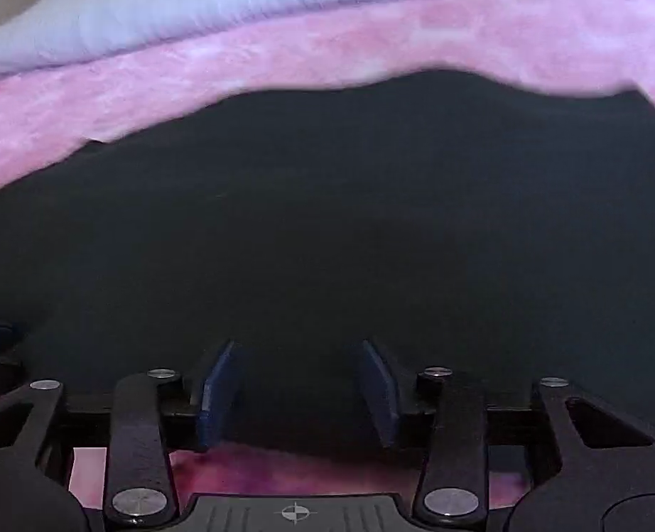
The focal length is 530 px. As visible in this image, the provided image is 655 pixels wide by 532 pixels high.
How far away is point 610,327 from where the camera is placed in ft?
0.543

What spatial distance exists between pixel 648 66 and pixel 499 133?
0.801 feet

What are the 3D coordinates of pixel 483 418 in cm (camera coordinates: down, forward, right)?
(2.5, 8.2, 2.6)

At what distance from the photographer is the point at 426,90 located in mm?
358

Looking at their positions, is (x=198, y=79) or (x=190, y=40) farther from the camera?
(x=190, y=40)

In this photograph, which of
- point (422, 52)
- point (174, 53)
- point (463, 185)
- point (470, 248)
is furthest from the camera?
point (174, 53)

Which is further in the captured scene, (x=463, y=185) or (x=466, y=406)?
(x=463, y=185)

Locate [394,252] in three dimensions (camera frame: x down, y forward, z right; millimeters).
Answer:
(-5, 211, 27)

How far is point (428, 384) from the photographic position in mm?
102

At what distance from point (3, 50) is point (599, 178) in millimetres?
1066

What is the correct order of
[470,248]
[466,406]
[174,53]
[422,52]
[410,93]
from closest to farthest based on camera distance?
[466,406], [470,248], [410,93], [422,52], [174,53]

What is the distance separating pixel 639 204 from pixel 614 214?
0.017m

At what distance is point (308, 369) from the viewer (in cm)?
17.7

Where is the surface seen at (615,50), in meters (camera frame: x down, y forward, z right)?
(-0.209, 0.440, 0.294)

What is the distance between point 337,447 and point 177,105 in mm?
473

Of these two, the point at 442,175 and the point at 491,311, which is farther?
the point at 442,175

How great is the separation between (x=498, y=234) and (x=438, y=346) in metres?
0.071

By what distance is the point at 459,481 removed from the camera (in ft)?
0.214

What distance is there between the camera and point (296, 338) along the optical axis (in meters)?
0.189

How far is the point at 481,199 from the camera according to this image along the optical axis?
9.79 inches

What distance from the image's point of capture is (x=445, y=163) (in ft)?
0.927

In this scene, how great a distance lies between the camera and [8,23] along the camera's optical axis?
90.7cm

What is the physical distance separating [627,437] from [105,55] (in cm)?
96.0
